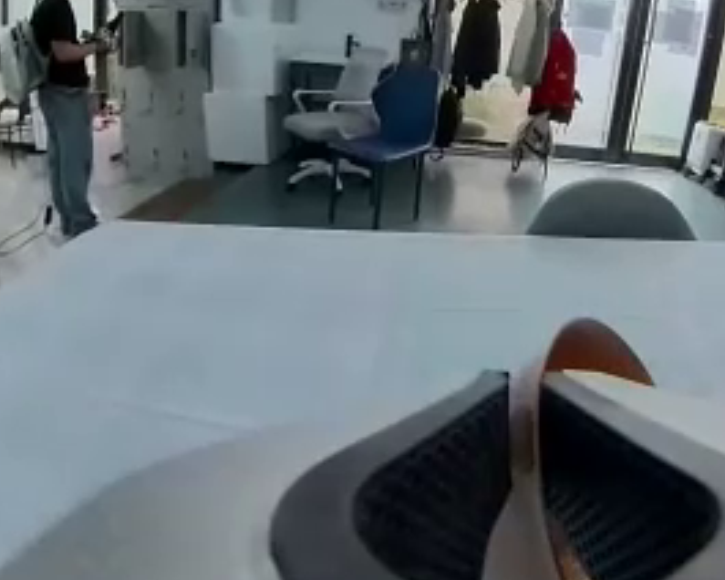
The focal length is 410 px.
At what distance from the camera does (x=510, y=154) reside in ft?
10.349

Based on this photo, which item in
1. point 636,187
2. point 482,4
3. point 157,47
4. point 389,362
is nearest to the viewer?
point 389,362

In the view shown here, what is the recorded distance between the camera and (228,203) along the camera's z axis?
8.829ft

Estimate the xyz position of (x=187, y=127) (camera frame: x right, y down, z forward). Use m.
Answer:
(-1.412, -1.161, 3.150)

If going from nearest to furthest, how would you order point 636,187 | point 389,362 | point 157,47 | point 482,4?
1. point 389,362
2. point 636,187
3. point 482,4
4. point 157,47

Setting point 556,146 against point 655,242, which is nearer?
point 655,242

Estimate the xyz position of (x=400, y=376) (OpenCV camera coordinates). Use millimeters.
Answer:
(29, 70, 350)

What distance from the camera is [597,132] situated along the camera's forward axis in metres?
3.025

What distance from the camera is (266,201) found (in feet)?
8.596

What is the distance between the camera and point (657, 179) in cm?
277.9

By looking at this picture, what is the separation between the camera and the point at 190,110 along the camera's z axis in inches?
120.96

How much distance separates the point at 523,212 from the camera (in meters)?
2.400

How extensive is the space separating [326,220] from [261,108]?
3.810 ft

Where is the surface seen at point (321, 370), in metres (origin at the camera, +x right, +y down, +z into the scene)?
(-0.034, 0.066, 0.363)

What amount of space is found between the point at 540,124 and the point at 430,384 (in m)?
2.988

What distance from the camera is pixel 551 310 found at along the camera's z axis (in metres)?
0.398

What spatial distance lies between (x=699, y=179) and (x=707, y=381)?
11.801 ft

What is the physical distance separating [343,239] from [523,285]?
9.28 inches

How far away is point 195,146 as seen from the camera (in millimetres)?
3217

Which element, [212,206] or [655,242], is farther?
[212,206]

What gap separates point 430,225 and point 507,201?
2.161 ft

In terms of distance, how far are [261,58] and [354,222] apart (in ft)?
4.879

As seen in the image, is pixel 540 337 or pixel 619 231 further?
pixel 619 231
